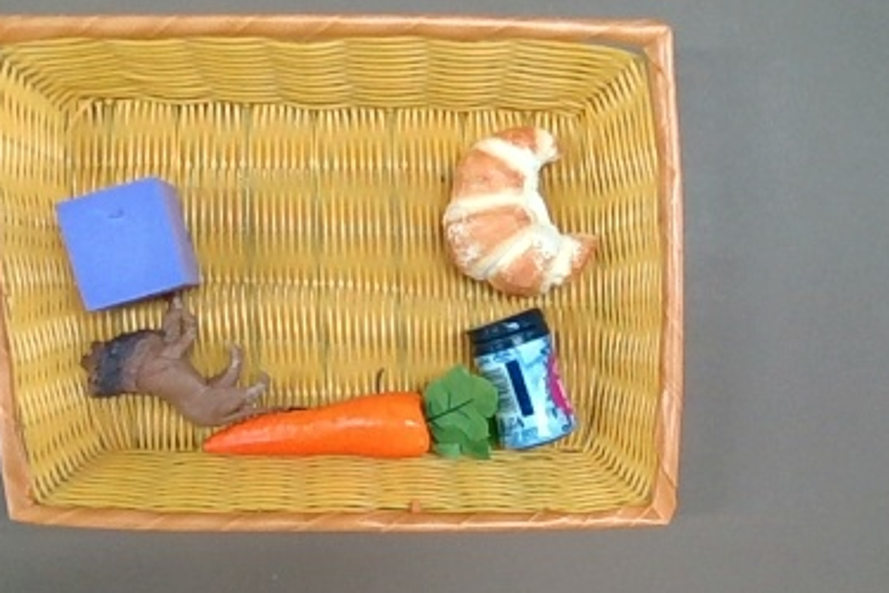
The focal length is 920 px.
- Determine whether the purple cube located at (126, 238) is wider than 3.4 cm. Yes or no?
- Yes.
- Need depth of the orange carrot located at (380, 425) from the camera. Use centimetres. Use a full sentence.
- The orange carrot located at (380, 425) is at a depth of 55.4 cm.
